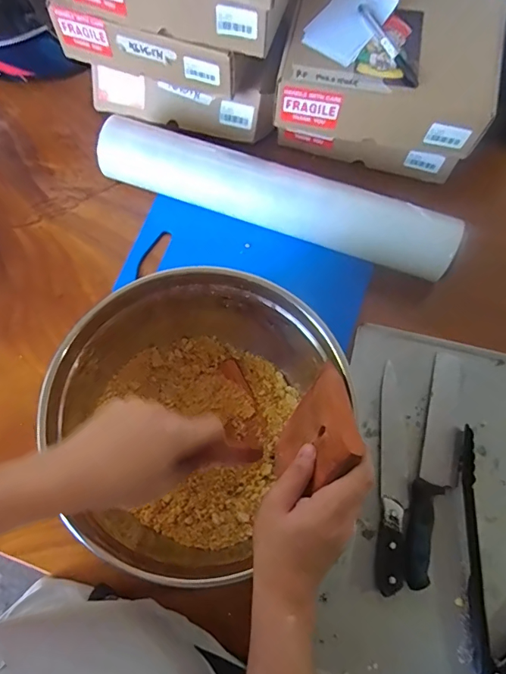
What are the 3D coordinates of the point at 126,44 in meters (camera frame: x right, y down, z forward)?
(-0.173, -0.389, 0.629)

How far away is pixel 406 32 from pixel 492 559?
66.4cm

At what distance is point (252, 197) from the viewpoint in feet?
2.094

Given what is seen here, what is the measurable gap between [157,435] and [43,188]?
52.6 centimetres

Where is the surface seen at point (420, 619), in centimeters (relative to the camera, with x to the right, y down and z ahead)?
(19.9, 33.6, 50.4)

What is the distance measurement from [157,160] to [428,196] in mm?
419

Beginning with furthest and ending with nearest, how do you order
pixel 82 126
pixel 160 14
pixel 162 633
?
pixel 82 126 → pixel 160 14 → pixel 162 633

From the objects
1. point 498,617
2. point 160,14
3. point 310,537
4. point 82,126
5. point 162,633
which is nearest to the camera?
point 310,537

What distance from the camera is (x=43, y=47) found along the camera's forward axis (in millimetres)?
684

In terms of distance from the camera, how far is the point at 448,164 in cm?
68.3

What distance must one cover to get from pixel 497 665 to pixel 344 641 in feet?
0.571

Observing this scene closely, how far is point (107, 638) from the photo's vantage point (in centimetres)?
30.8

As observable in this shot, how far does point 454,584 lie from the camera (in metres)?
0.519

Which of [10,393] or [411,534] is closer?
[411,534]

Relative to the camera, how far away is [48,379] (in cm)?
43.2

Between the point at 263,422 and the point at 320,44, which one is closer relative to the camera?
the point at 263,422

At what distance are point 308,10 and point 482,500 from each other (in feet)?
2.174

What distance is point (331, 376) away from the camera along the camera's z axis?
427 millimetres

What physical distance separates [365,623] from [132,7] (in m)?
0.801

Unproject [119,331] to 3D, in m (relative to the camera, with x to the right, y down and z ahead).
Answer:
(-0.153, -0.005, 0.497)

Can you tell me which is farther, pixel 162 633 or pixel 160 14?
pixel 160 14

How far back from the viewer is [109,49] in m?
0.652

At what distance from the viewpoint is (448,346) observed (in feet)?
2.045
